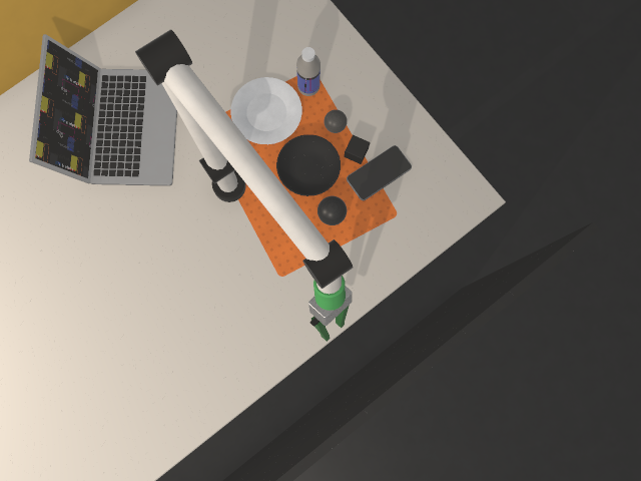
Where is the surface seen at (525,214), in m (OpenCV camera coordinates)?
(0.796, -0.099, 2.503)

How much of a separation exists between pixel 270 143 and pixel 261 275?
324mm

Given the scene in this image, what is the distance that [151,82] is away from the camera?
1600 millimetres

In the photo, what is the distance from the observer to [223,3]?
5.435 feet

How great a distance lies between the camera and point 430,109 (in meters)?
2.581

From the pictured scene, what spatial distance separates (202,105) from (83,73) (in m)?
0.704

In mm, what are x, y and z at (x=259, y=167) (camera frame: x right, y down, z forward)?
(-98, -118, 1036)

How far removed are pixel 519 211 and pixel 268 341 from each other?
4.571ft

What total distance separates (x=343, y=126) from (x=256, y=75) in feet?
0.876

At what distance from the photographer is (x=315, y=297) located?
1.196m

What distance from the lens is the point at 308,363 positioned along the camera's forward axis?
2.385m

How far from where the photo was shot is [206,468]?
7.575 feet

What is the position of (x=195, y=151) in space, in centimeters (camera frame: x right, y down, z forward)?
(-30.9, -22.0, 158.0)

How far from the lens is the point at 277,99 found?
1.604 metres

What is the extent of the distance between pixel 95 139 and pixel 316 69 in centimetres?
57.3

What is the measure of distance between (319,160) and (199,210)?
31.9 centimetres

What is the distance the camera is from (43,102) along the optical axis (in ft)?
4.665

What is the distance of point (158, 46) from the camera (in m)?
0.964
